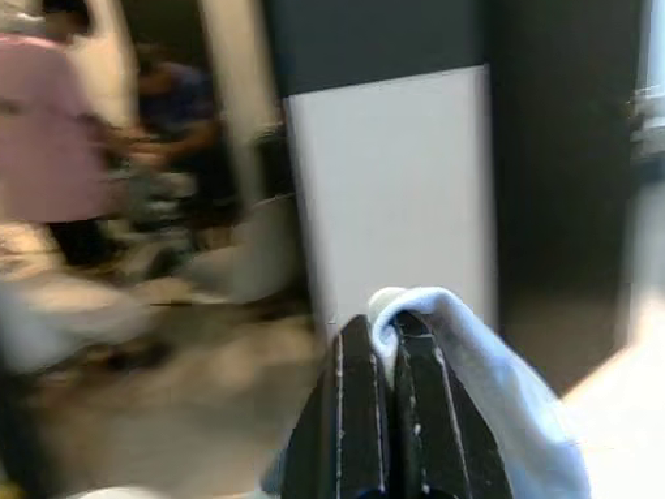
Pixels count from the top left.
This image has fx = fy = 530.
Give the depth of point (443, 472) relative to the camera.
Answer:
6.7 cm
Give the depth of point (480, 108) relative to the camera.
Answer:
95.8 cm
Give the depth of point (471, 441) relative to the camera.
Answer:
7.3 cm
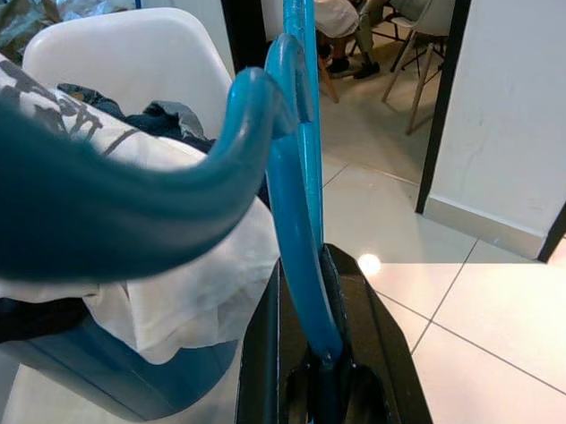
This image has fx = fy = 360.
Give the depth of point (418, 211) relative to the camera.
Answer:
114.9 cm
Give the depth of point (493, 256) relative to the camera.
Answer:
102.1 cm
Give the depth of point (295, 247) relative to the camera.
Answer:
6.2 cm
